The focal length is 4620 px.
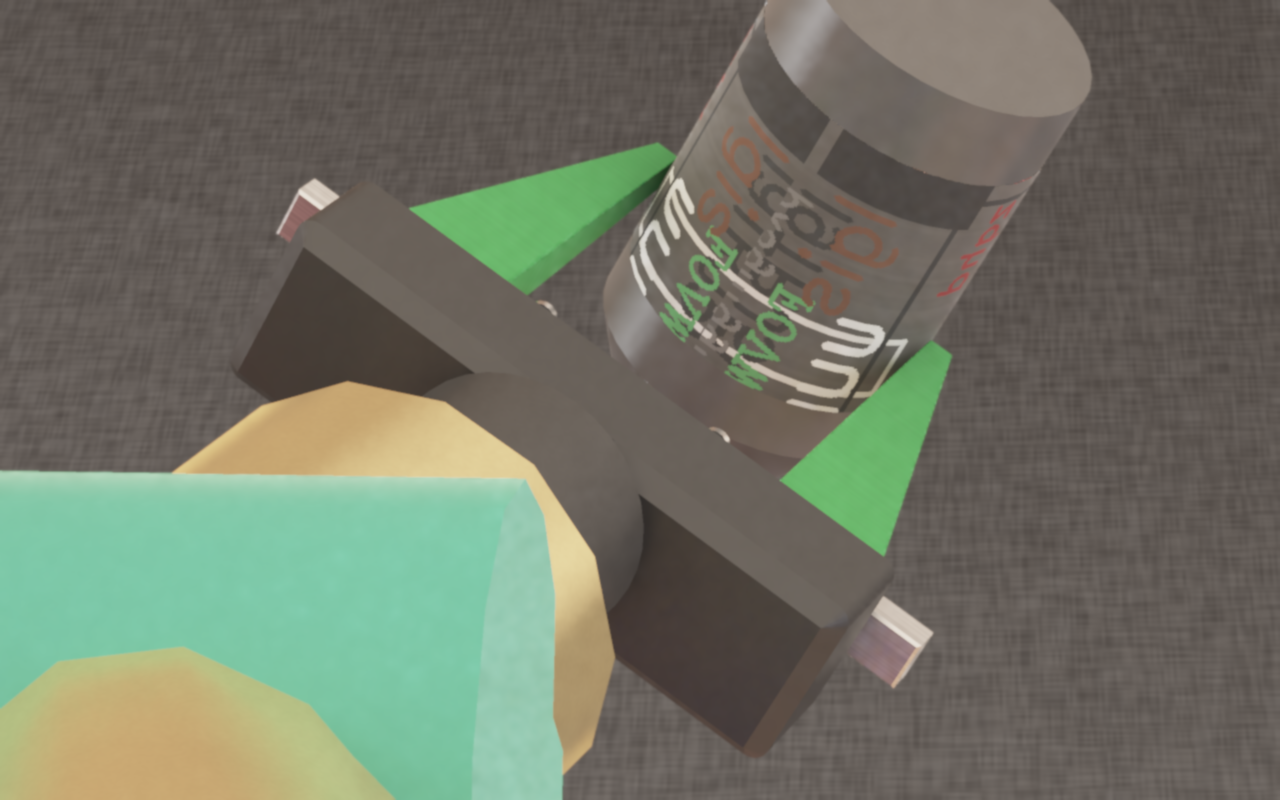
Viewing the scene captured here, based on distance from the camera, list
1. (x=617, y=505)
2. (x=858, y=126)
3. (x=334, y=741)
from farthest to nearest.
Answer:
1. (x=858, y=126)
2. (x=617, y=505)
3. (x=334, y=741)

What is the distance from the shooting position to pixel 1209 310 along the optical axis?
2917 millimetres

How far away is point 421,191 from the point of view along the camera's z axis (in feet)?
10.106

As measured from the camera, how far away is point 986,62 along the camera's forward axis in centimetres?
76.2

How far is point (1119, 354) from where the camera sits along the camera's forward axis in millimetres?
2884

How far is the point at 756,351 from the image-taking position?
779 millimetres

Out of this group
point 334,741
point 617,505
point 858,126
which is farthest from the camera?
point 858,126

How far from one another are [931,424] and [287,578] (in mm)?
2260

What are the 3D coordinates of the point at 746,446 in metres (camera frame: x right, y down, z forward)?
(0.018, 0.008, 0.791)

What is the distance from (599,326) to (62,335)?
13.60 inches

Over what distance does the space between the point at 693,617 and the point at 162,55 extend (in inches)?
101.36

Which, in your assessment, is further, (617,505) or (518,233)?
(518,233)

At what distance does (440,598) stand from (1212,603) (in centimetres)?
212.7

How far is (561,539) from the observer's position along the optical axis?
0.653 meters

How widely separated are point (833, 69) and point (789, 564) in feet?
0.315

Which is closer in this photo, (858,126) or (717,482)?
(717,482)

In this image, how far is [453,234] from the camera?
74.6cm

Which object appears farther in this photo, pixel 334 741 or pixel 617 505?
pixel 617 505

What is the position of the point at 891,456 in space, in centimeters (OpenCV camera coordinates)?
(4.1, 0.9, 75.7)

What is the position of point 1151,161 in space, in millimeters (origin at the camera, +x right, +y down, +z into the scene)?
(339, -158, 3062)

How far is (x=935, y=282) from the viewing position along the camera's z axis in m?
0.776

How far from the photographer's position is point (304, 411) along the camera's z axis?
656 millimetres

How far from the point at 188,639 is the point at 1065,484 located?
2.219m
